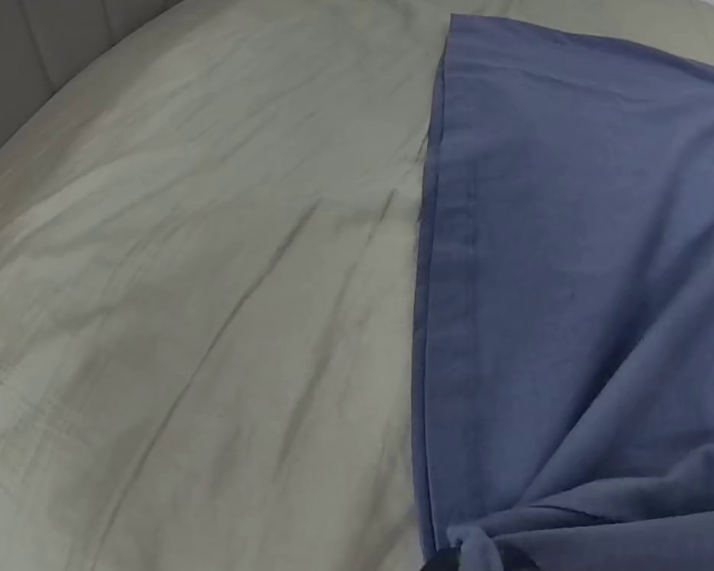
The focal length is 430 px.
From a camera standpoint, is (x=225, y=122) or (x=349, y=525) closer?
(x=349, y=525)

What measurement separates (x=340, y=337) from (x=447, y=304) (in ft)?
0.15

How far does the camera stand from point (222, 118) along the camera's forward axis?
0.30 meters

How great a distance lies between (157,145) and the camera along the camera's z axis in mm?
298

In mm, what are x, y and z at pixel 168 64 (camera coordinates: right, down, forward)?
(-214, -241, 416)

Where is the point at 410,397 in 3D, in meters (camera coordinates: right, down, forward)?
(0.019, 0.040, 0.152)

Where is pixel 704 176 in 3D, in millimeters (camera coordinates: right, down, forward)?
(218, -86, 216)

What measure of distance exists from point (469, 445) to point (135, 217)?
0.23 meters

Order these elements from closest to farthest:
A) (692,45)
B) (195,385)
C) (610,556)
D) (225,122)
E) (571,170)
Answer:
1. (610,556)
2. (195,385)
3. (571,170)
4. (225,122)
5. (692,45)

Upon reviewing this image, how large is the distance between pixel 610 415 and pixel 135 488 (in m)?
0.19

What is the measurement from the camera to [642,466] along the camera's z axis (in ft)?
0.41

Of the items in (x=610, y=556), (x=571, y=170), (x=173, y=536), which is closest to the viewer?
(x=610, y=556)

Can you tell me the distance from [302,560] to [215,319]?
0.11 metres

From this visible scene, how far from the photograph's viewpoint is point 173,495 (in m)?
0.14

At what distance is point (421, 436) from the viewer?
14.3 centimetres

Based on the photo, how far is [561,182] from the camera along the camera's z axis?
216mm

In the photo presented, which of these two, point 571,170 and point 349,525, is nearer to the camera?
point 349,525

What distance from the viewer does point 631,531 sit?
0.353 feet

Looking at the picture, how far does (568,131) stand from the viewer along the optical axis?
24.8 centimetres

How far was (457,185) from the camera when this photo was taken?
22.0cm

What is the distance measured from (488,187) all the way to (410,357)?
108mm

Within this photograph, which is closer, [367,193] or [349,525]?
[349,525]

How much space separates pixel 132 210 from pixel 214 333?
4.94 inches
